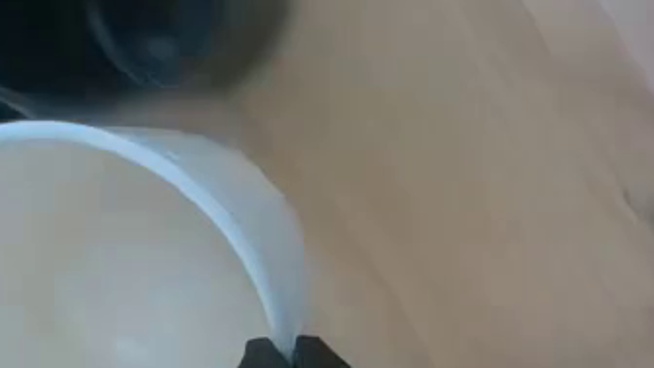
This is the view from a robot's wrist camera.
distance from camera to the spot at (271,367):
88mm.
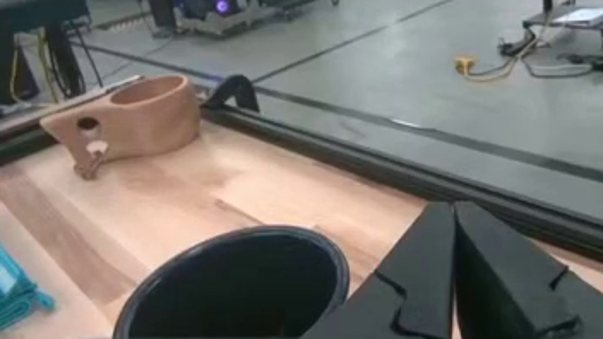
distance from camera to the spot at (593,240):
343mm.
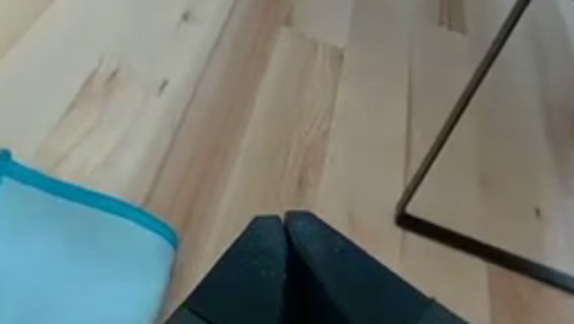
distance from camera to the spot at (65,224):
271mm.
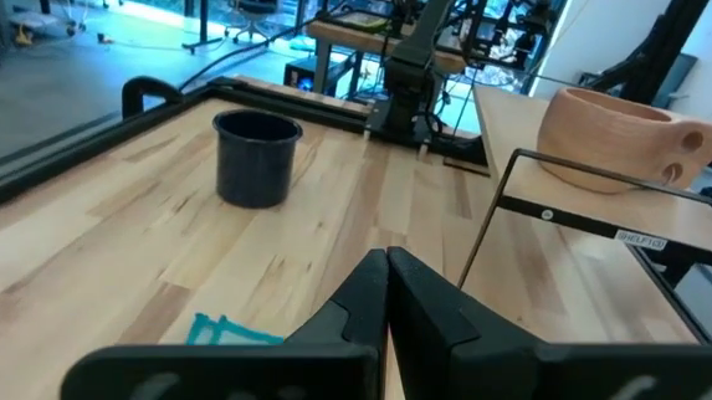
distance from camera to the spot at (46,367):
263mm.
